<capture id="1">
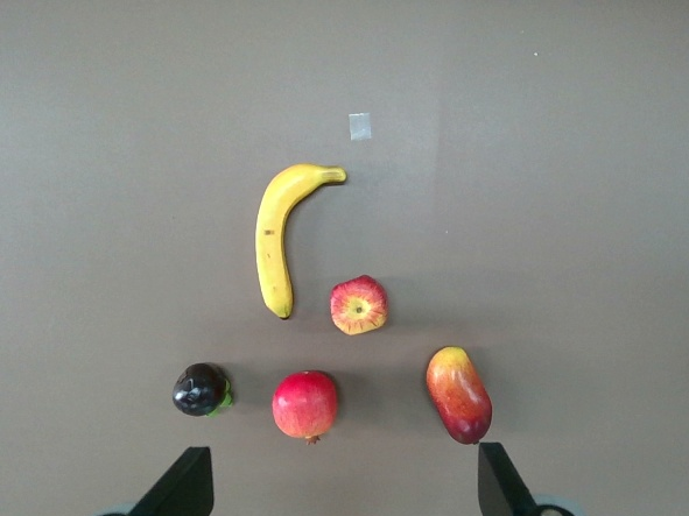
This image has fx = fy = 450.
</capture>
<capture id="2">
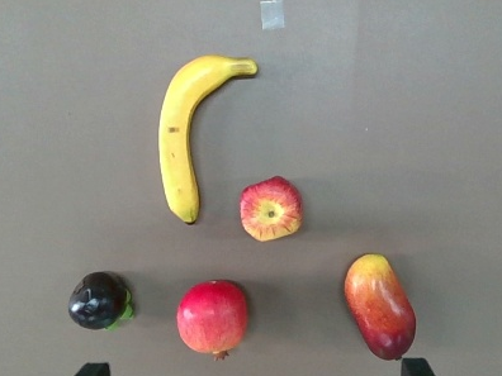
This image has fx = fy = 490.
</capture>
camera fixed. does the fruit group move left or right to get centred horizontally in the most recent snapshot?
left
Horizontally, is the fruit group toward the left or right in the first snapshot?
right
